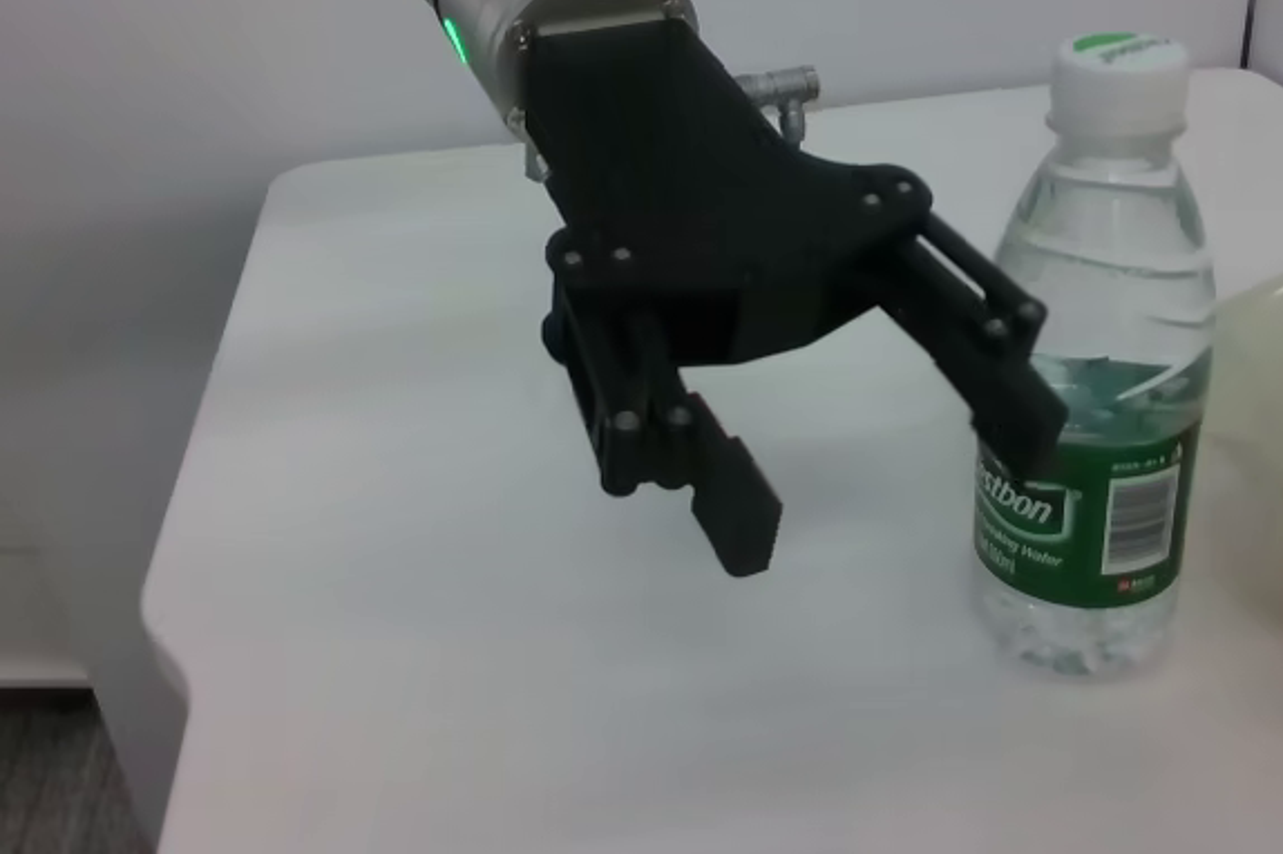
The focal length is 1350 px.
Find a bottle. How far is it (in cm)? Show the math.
Position in the image: (1080, 542)
Edge pixels: (1070, 674), (1129, 35)
Span in the image = √((1129 - 1070)² + (674 - 35)²) = 642 px
Physical span ≈ 18.0 cm
Depth = focal length × physical span / span in the image = 1350 × 18.0 / 642 = 37.9 cm
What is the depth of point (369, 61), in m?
0.79
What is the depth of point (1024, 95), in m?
0.84
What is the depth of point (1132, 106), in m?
0.32
